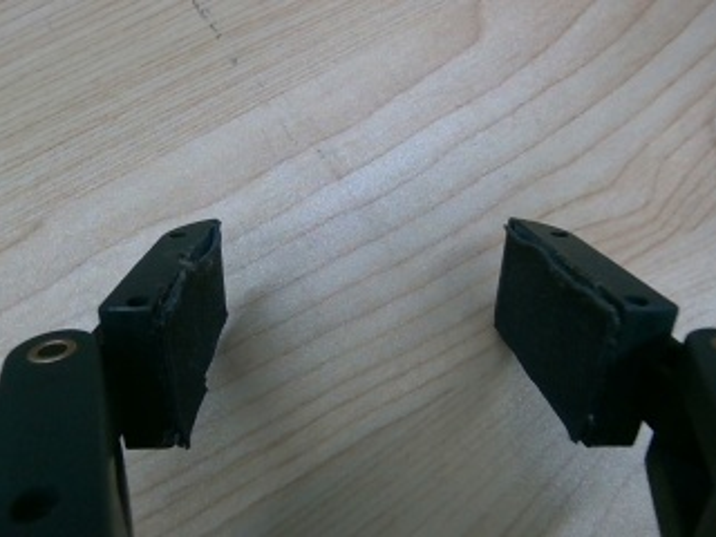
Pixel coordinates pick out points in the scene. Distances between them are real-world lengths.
measured distance the spot at x=511, y=104 to the spot at x=645, y=83: 4 cm.
closer: the spot at x=636, y=283 or the spot at x=265, y=115: The spot at x=636, y=283.
the spot at x=321, y=482 depth (from camera): 10 cm.
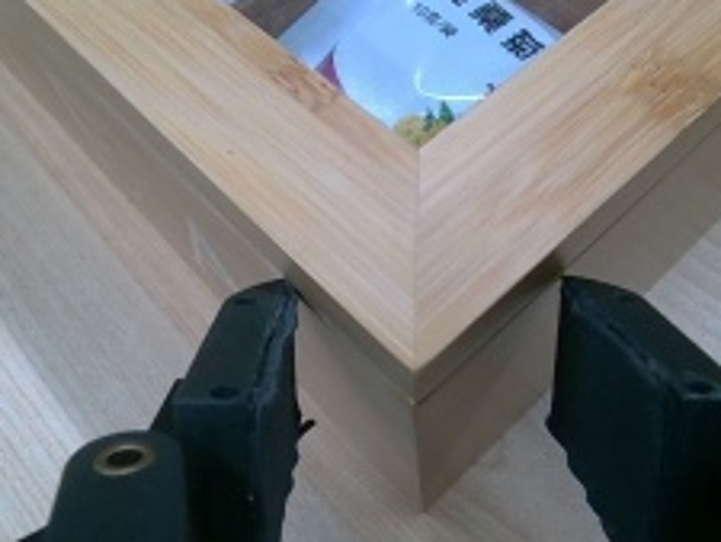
measured distance the spot at x=588, y=434 to the spot at x=116, y=210: 16 cm.
closer: the spot at x=536, y=177 or the spot at x=405, y=97: The spot at x=536, y=177.
the spot at x=588, y=434 depth (from camera): 9 cm.
